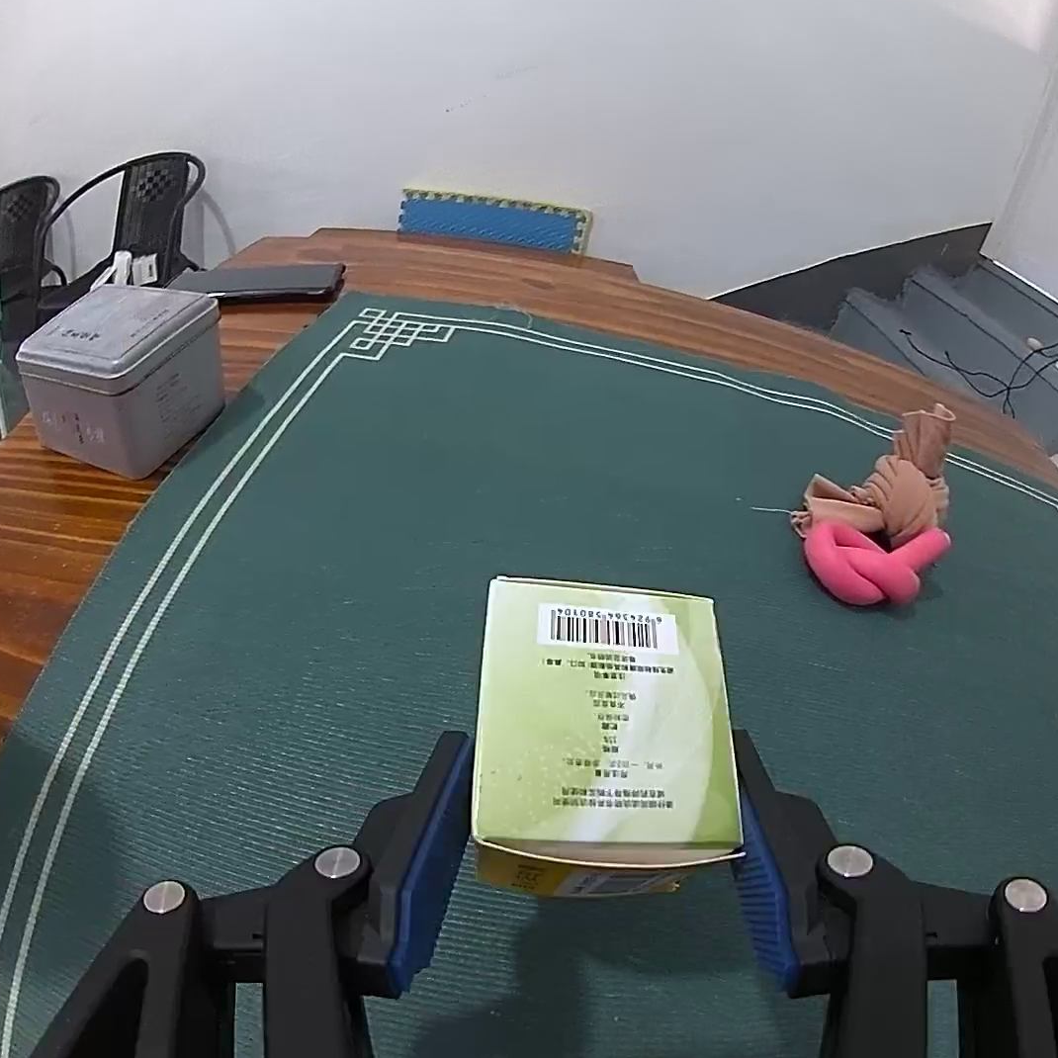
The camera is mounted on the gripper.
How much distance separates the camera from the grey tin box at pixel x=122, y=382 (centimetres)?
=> 19.6 cm
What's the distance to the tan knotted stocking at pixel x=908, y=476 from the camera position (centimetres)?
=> 29.9 cm
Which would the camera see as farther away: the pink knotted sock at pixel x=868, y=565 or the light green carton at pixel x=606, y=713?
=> the pink knotted sock
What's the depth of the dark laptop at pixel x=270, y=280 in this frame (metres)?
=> 0.398 m
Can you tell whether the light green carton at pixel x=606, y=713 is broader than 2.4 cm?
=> yes
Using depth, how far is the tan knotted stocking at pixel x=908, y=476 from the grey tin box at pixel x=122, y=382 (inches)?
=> 15.6 in
